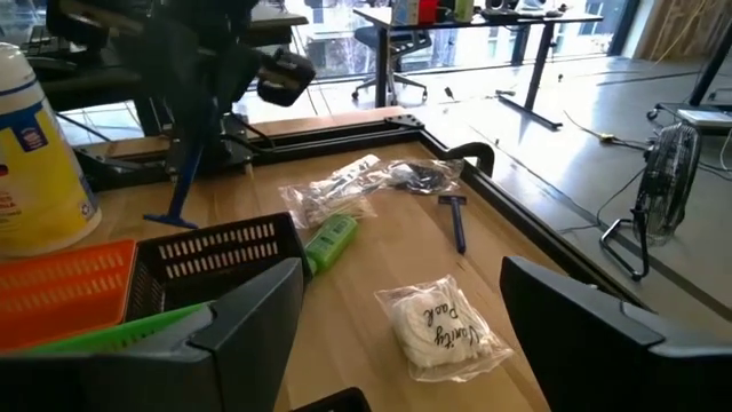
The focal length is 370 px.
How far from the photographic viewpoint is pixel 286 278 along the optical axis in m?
0.087

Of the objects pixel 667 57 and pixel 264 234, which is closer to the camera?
pixel 264 234

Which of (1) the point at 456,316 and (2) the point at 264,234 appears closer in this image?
(1) the point at 456,316

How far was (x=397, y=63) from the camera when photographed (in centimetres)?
359.9

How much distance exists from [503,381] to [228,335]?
11.97 inches

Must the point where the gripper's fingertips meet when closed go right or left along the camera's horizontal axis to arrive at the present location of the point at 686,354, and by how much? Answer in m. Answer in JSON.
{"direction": "right", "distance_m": 0.036}

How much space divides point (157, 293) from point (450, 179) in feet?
1.306

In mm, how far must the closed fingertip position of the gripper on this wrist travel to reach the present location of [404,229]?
365

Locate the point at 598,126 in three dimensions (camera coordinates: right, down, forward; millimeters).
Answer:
(1799, -637, 2942)

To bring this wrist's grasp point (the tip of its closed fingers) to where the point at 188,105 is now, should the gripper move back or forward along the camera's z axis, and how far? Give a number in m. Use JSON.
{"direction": "forward", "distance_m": 0.169}

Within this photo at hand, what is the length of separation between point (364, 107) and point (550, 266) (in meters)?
2.892

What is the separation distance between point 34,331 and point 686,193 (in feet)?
6.691

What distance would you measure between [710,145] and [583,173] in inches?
47.94

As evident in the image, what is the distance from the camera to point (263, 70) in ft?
1.052

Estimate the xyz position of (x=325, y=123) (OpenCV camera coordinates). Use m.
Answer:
(-0.095, -0.162, 0.723)

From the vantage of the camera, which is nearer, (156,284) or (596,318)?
(596,318)

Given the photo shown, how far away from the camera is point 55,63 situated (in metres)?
0.758

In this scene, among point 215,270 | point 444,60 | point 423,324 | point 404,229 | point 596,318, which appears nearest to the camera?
point 596,318

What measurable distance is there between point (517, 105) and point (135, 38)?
3.451 m

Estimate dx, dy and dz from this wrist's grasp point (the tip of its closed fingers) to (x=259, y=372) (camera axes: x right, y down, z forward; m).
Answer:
(-0.034, 0.015, -0.035)

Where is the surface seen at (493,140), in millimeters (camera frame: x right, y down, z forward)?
(893, -492, 2762)

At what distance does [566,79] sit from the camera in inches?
155.78

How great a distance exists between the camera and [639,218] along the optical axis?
146.6 centimetres

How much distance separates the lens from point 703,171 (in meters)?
2.380

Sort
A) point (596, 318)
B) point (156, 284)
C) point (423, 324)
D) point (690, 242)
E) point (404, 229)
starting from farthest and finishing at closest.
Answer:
point (690, 242)
point (404, 229)
point (156, 284)
point (423, 324)
point (596, 318)

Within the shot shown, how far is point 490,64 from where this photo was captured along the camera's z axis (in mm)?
3974

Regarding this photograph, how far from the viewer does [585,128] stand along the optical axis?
2924mm
